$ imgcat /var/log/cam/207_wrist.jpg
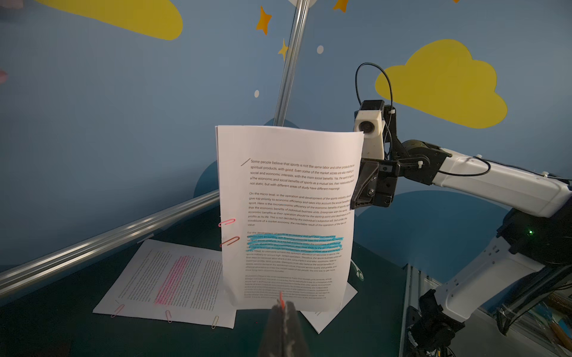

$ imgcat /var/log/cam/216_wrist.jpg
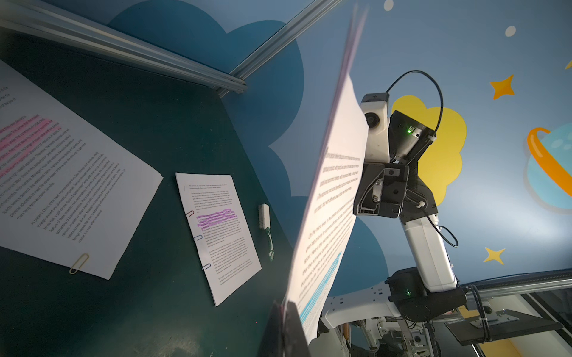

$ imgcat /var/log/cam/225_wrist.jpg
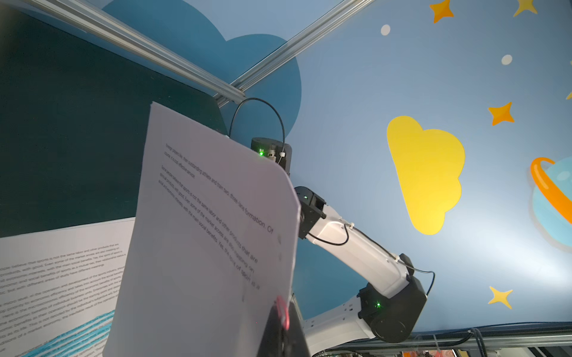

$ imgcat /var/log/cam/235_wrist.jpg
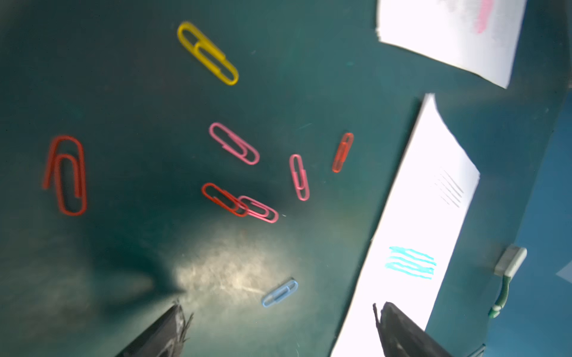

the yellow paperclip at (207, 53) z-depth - 0.093 metres
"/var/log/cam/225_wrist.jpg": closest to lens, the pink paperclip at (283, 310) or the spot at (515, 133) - The pink paperclip at (283, 310)
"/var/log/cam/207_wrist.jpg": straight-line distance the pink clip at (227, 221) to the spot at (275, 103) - 0.706 metres
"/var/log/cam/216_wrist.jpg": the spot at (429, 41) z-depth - 0.552 metres
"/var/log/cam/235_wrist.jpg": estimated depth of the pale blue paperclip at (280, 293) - 0.143 metres
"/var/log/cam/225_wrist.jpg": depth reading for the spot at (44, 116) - 0.307 metres
